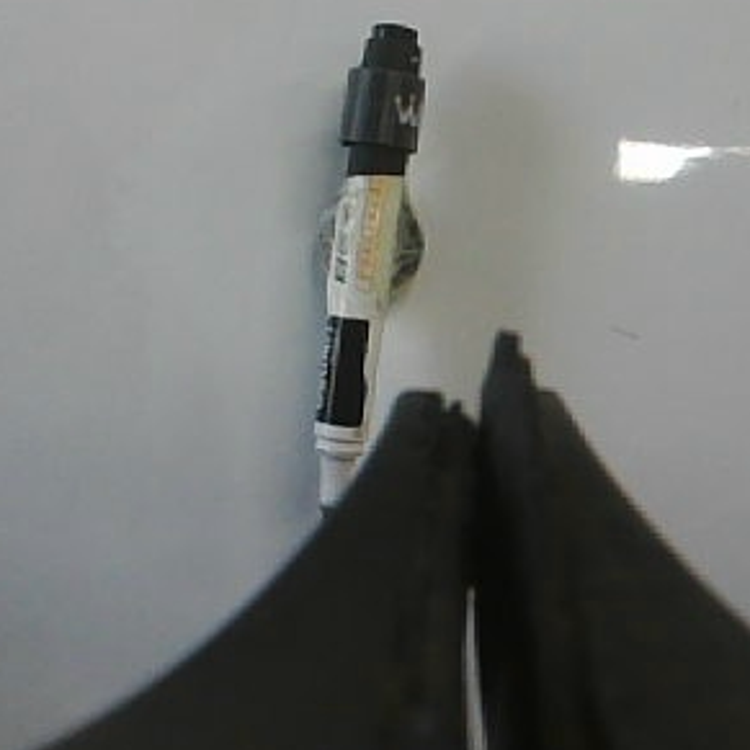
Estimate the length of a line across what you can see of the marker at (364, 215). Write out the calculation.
Real size ≈ 12.7 cm
Edges: (319, 490), (397, 24)
Size in pixels = √((397 - 319)² + (490 - 24)²) = 472 px
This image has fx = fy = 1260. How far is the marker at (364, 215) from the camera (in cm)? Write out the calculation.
Depth = focal length · real size / size in pixels = 1260 · 12.7 / 472 = 33.9 cm
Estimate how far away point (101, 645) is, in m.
0.356
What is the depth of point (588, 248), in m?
0.359
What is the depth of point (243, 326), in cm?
36.0
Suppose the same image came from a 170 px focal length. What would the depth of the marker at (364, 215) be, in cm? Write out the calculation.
Depth = focal length · real size / size in pixels = 170 · 12.7 / 472 = 4.6 cm
